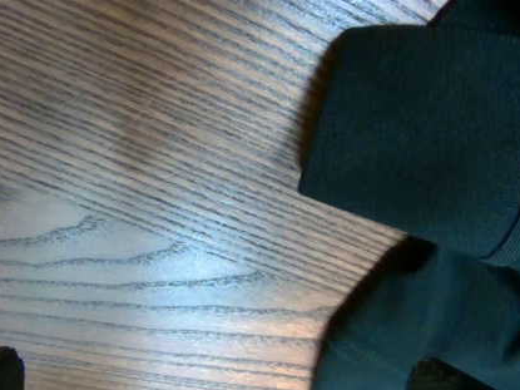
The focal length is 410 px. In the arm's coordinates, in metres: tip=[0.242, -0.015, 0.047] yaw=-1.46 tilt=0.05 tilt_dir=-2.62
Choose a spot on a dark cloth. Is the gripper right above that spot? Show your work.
Dark cloth: pixel (462, 149)
Spot straight below the gripper: (214, 243)
Offset right in the picture ≈ 0.070 m
Offset up in the picture ≈ 0.041 m
Picture right, in the arm's axes = (cos(yaw), sin(yaw)) = (cos(-1.46), sin(-1.46)) = (0.111, -0.994)
Picture up, in the arm's axes = (-sin(yaw), cos(yaw)) = (0.994, 0.111)
Move = offset right * picture right + offset up * picture up = 0.070 * (0.111, -0.994) + 0.041 * (0.994, 0.111) = (0.049, -0.065) m
New position = tip + move = (0.242, -0.015) + (0.049, -0.065) = (0.291, -0.080) m
Length of the move = sqrt(0.049^2 + (-0.065)^2) = 0.081 m
Lined up (within 0.02 m)? 0.081 >= 0.02, so no
